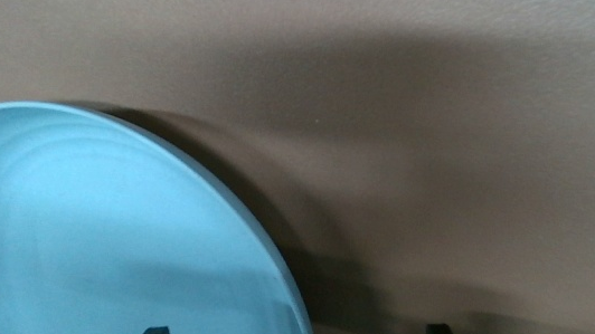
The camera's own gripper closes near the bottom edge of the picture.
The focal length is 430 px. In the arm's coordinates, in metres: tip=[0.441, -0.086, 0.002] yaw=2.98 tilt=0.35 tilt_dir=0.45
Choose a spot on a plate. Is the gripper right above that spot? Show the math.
Plate: pixel (115, 273)
Spot straight below the gripper: (304, 324)
Error right in the image ≈ -0.090 m
Error up in the image ≈ 0.007 m
Image right, in the arm's axes = (cos(yaw), sin(yaw)) = (cos(2.98), sin(2.98)) = (-0.987, 0.161)
Image up, in the arm's axes = (-sin(yaw), cos(yaw)) = (-0.161, -0.987)
Move = error right × image right + error up × image up = -0.090 × (-0.987, 0.161) + 0.007 × (-0.161, -0.987) = (0.088, -0.021) m
Goal = tip + move = (0.441, -0.086) + (0.088, -0.021) = (0.529, -0.107) m
Distance to move = √(0.088² + (-0.021)²) = 0.090 m
Lined up (within 0.02 m)? 0.090 ≥ 0.02, so no
